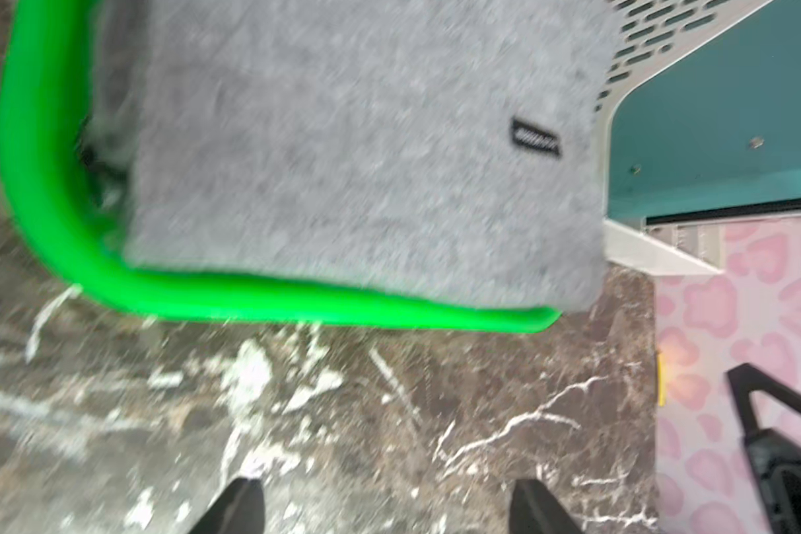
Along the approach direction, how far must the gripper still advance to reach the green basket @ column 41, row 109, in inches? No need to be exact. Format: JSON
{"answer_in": 4}
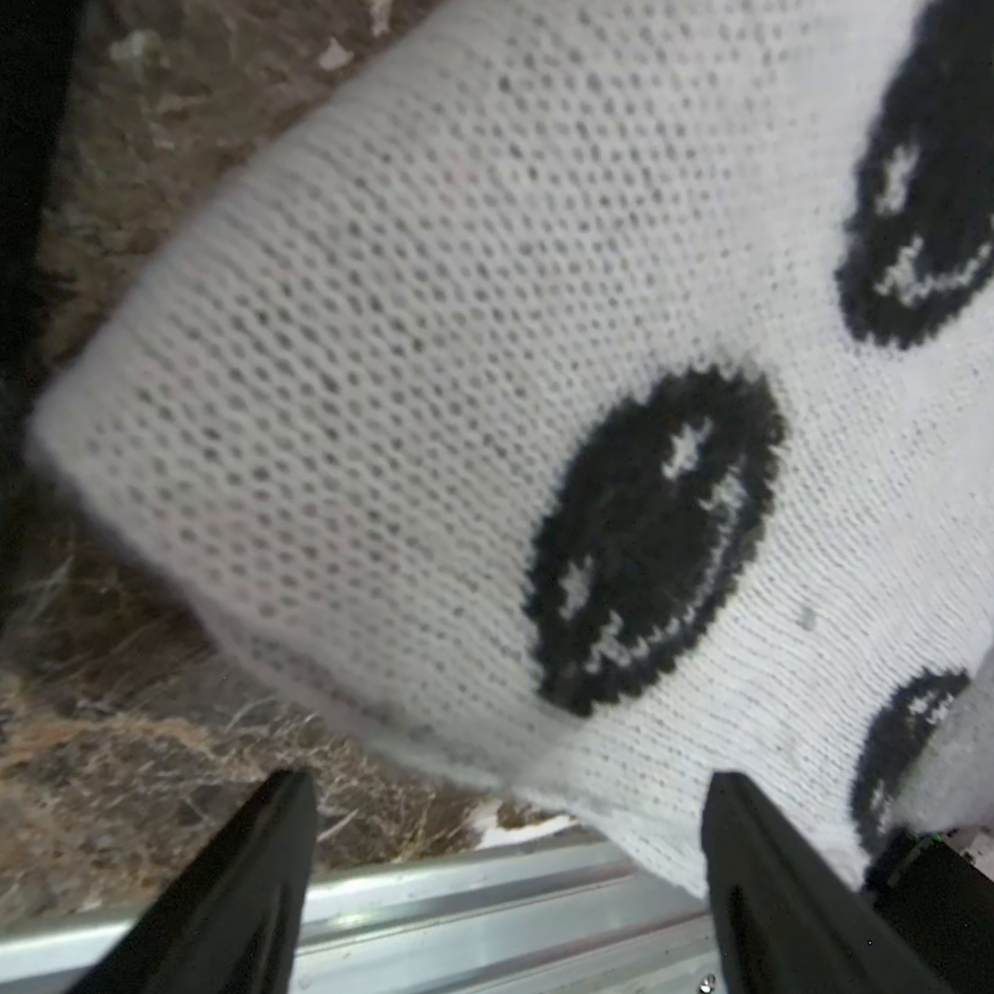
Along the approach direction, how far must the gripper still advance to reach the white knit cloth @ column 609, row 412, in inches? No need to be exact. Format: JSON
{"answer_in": 1}
